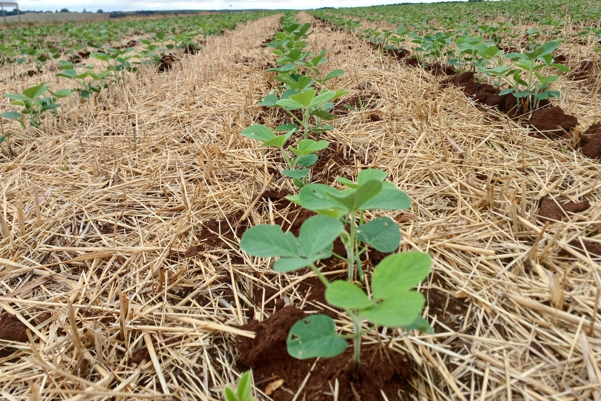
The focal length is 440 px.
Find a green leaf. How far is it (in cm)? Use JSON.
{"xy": [396, 309], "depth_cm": 31.0}
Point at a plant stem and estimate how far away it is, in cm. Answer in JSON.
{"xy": [351, 249], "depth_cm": 41.8}
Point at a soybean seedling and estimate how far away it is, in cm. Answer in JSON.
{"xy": [366, 307], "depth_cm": 32.8}
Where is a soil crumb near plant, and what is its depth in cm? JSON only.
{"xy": [553, 121], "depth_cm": 78.0}
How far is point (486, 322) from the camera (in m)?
0.420
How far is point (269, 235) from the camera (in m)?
0.392
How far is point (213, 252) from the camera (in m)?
0.569
